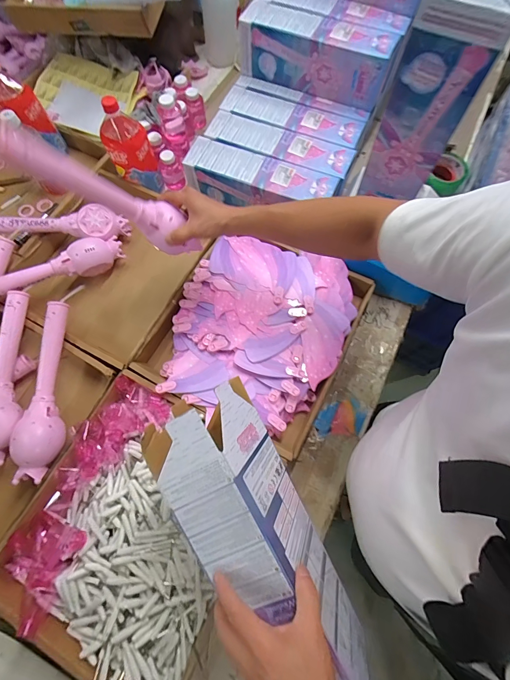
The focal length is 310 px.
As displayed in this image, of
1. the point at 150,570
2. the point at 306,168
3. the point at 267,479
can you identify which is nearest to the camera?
the point at 267,479

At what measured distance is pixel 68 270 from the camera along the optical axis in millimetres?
629

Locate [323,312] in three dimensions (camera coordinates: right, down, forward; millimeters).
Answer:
(134, -55, 609)

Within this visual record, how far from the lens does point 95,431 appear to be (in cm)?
53.3

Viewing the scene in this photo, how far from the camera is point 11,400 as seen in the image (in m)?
0.558

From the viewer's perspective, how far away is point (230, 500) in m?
0.338

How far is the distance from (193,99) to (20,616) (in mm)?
1101

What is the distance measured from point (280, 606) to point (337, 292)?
49.0 cm

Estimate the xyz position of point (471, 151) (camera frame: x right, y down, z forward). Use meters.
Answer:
(0.589, -0.516, 0.828)

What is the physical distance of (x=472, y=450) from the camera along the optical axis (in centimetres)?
22.1

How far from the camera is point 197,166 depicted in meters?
0.661

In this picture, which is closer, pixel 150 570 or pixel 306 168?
pixel 150 570

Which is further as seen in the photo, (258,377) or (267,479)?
(258,377)

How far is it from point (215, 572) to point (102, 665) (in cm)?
28.4

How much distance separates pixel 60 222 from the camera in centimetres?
65.6

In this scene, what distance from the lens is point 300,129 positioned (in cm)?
69.1

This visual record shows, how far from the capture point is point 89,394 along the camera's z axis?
2.027 feet

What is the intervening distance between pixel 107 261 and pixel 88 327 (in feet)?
0.484

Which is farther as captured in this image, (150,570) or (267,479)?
(150,570)

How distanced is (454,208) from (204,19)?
42.60 inches

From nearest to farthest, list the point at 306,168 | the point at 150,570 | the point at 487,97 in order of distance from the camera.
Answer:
the point at 150,570, the point at 306,168, the point at 487,97

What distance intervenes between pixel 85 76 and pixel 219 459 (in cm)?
109.6

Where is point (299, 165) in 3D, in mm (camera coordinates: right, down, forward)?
(97, -383, 661)
